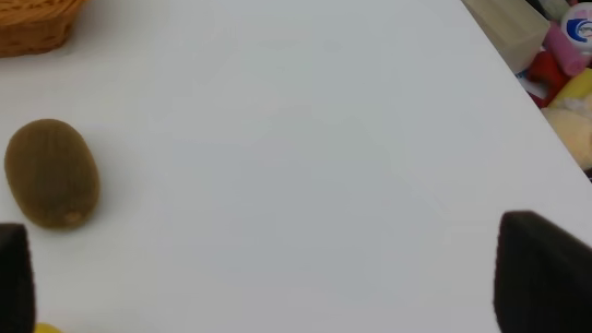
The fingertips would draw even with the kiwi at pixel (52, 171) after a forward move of 247 mm.
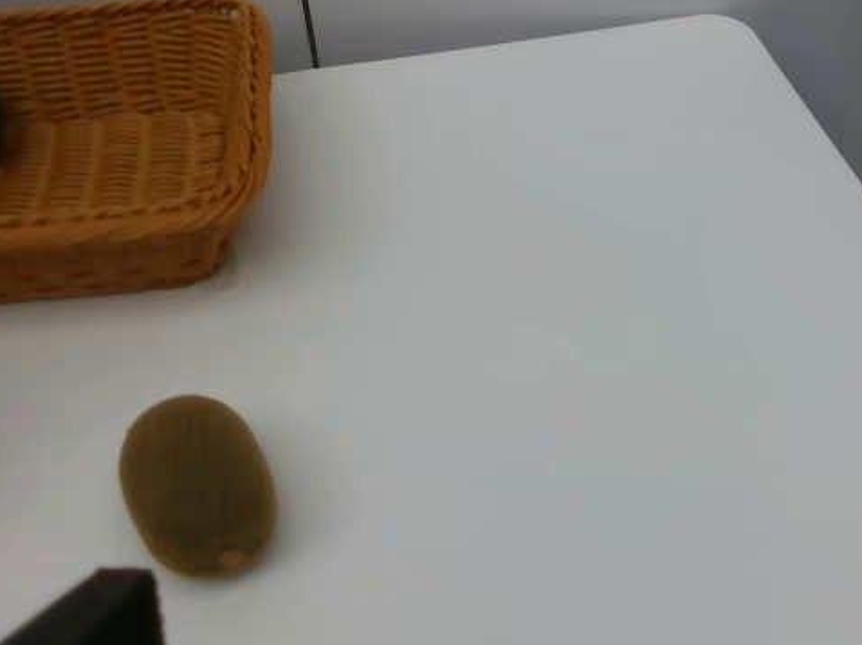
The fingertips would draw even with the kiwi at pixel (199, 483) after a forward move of 247 mm.
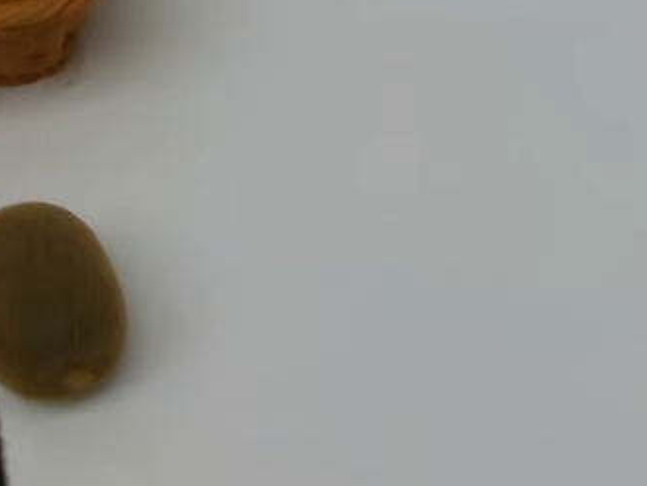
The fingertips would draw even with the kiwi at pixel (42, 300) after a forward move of 246 mm.
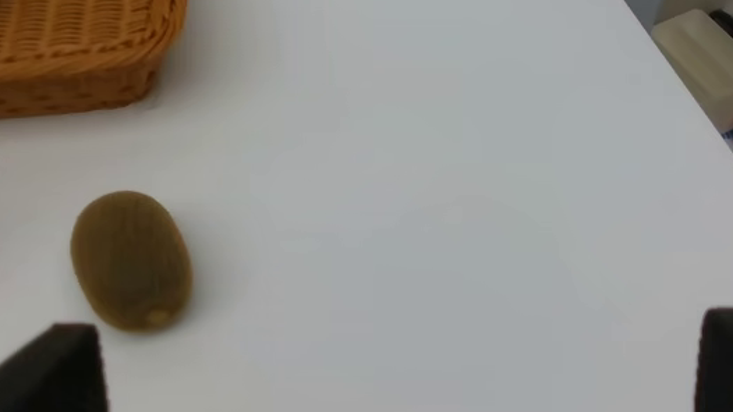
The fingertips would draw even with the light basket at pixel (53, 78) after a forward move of 360 mm.
